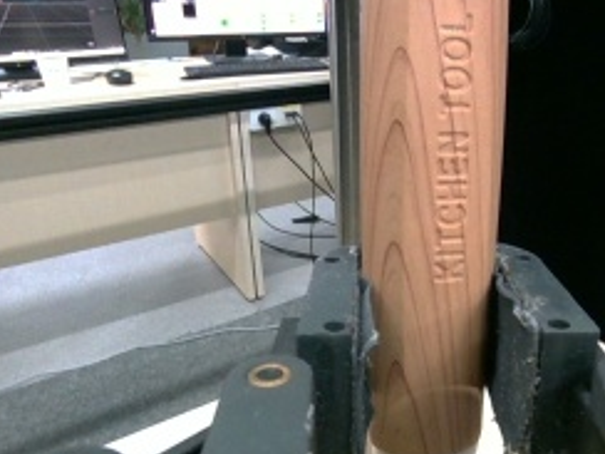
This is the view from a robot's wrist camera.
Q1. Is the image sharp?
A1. No, the image is rather soft and low in resolution.

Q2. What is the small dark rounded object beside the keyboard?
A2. It is a computer mouse.

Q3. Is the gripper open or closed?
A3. The gripper's jaws are partly open, with an object between them.

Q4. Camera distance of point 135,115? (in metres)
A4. Somewhere near 1.0 m.

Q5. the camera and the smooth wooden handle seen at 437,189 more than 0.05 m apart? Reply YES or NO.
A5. YES

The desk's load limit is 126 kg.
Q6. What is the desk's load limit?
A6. The desk's load limit is 126 kg.

